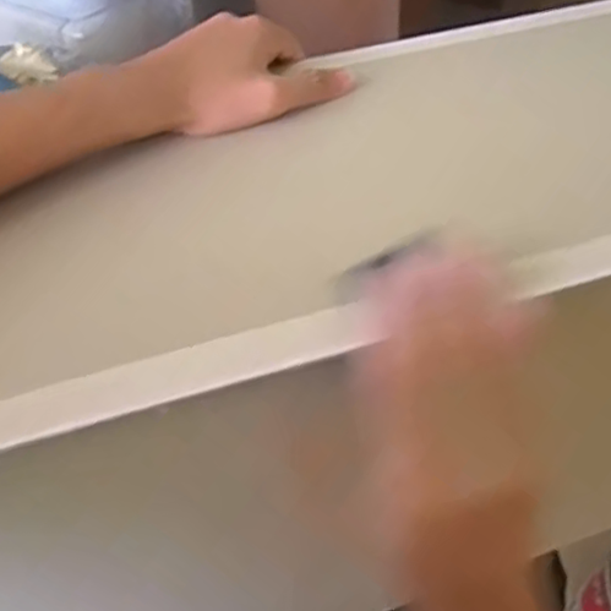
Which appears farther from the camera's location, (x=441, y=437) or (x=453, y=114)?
(x=453, y=114)

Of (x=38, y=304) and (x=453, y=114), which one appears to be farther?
(x=453, y=114)

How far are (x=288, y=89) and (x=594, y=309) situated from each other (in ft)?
0.804

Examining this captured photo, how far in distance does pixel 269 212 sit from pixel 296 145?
4.7cm

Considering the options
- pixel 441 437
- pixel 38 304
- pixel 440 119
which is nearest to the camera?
pixel 441 437

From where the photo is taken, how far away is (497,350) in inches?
11.75

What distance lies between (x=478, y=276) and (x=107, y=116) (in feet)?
0.778

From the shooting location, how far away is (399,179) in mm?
504

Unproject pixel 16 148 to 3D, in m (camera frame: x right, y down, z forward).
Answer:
(-0.145, -0.080, 0.388)

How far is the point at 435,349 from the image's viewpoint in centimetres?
30.0

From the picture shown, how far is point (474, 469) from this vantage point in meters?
0.301

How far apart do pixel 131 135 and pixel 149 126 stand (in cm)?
1.2

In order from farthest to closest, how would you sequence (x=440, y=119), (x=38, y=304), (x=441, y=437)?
(x=440, y=119) > (x=38, y=304) > (x=441, y=437)

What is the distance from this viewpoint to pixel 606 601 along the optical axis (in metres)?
0.764

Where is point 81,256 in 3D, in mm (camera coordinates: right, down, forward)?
(-122, -27, 419)

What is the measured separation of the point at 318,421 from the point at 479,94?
1.010ft

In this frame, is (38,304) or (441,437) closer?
(441,437)

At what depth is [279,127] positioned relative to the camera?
18.37 inches

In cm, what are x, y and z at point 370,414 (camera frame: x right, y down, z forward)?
(2.9, 4.6, 30.9)

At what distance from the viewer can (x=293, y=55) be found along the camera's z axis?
51.8 cm

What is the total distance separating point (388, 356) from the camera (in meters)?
0.304

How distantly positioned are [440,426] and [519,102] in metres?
0.313

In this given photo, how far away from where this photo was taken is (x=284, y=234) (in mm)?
481
